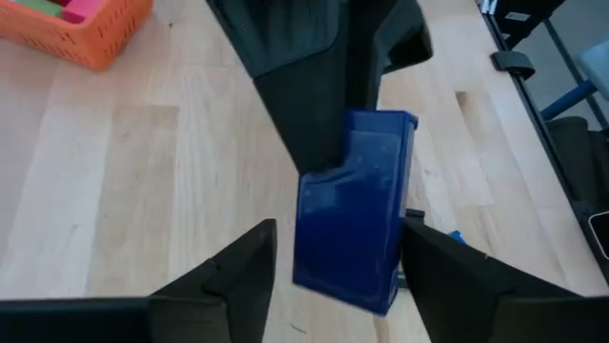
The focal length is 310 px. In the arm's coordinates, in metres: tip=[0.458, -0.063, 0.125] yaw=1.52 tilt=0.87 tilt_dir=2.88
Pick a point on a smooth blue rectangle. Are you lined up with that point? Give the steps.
Smooth blue rectangle: at (357, 206)
Where the gripper would land if lowered straight down: (335, 228)
Offset right in the picture ≈ -0.001 m
Offset up in the picture ≈ 0.000 m
Picture right, in the arm's axes = (cos(yaw), sin(yaw)) = (cos(1.52), sin(1.52)) = (0.051, 0.999)
Picture up, in the arm's axes = (-sin(yaw), cos(yaw)) = (-0.999, 0.051)
Move = offset right × picture right + offset up × picture up = -0.001 × (0.051, 0.999) + 0.000 × (-0.999, 0.051) = (0.000, -0.001) m
Target = tip + move = (0.458, -0.063) + (0.000, -0.001) = (0.458, -0.064) m
Distance to move = √(0.000² + (-0.001)²) = 0.001 m
Lined up (within 0.02 m)? 0.001 < 0.02, so yes
